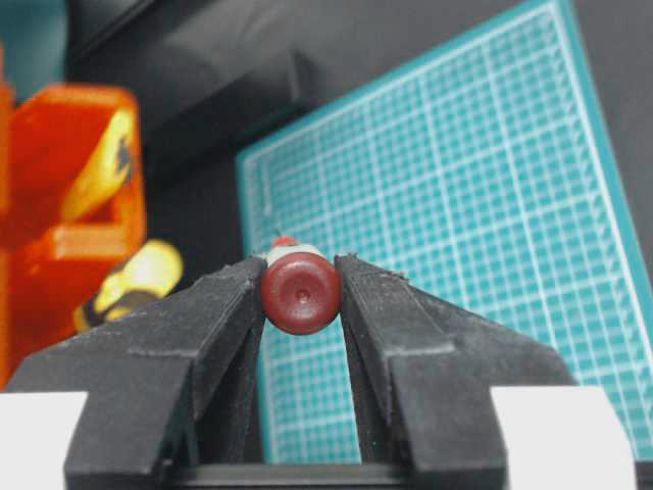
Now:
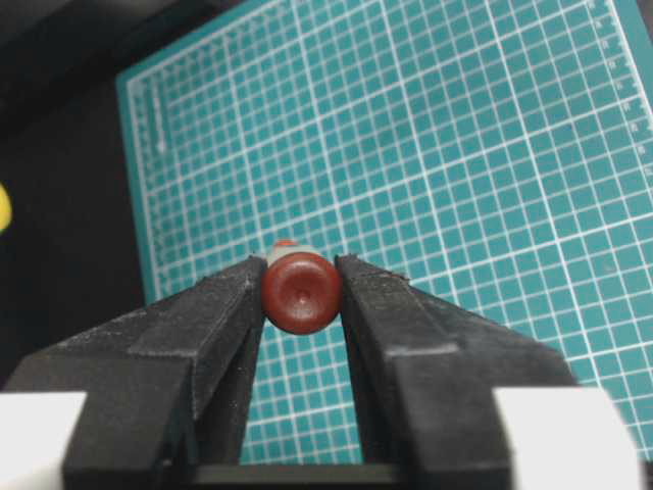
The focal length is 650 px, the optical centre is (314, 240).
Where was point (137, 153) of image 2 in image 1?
[249, 214]
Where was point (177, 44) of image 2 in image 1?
[280, 134]
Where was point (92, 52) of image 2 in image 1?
[219, 140]
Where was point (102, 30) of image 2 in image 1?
[226, 124]
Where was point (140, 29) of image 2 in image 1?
[253, 124]
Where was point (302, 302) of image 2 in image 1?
moved
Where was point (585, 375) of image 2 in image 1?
hidden
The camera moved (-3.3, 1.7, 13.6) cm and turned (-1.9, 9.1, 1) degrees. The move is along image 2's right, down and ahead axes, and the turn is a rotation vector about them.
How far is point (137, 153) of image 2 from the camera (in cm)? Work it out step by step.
Match in image 1: (249, 214)
Lens distortion: small
Corrected for the turn = (249, 214) rotated by (1.9, -9.1, -1) degrees = (141, 193)
Parallax in y = 193 − 153 = 40 px
Pixels from centre = 193 − 240 = -47 px
Depth = (focal length × move down − pixels from centre × move ahead) / parallax = (650 × 1.7 − (-47) × 13.6) / 40 = (1105 − (-639.2)) / 40 = 1744.2 / 40 = 43.6 cm
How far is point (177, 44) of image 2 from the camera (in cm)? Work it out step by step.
Match in image 1: (280, 134)
Lens distortion: small
Corrected for the turn = (280, 134) rotated by (1.9, -9.1, -1) degrees = (172, 111)
Parallax in y = 111 − 44 = 67 px
Pixels from centre = 111 − 240 = -129 px
Depth = (focal length × move down − pixels from centre × move ahead) / parallax = (650 × 1.7 − (-129) × 13.6) / 67 = (1105 − (-1754.4)) / 67 = 2859.4 / 67 = 42.7 cm
